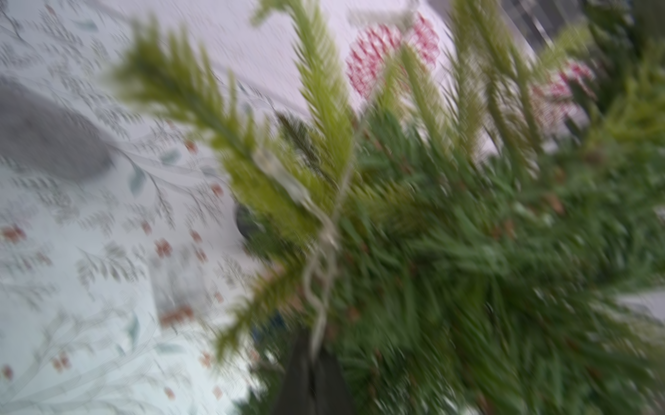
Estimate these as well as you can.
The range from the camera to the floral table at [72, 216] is 25.6 centimetres.
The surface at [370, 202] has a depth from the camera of 9.1 centimetres.
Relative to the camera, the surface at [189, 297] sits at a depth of 27.7 centimetres.
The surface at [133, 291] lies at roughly 26.0 centimetres from the camera.
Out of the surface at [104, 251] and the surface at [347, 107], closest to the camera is the surface at [347, 107].
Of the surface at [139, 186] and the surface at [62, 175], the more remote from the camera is the surface at [139, 186].
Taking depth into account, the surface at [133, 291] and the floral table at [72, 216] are 10.2 centimetres apart.
